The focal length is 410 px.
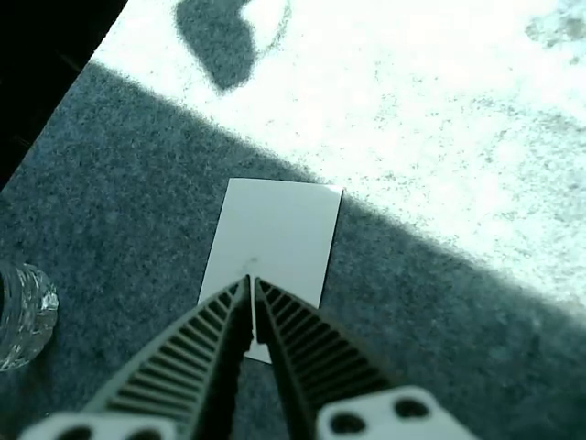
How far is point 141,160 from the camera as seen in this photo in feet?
0.873

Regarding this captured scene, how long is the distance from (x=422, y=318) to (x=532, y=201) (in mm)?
65

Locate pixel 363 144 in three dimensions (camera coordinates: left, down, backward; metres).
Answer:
(-0.036, -0.038, -0.205)

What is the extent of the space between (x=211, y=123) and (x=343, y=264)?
12.3 cm

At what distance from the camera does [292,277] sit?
200mm

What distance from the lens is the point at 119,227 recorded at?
10.09 inches

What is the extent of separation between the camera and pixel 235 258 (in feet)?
0.707

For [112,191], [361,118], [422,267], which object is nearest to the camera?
[422,267]

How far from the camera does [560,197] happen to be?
0.164 m

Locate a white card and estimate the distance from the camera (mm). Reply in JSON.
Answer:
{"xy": [276, 230], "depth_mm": 211}

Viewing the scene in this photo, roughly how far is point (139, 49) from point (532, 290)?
0.285 m

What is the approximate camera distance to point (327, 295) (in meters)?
0.191

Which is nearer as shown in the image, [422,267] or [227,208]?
[422,267]

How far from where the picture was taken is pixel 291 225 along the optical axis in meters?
0.208

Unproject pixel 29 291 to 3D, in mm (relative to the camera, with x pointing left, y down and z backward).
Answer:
(146, 40, -232)

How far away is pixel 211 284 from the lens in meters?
0.217

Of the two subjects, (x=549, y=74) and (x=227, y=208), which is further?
(x=227, y=208)

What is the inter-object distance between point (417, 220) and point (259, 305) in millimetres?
95
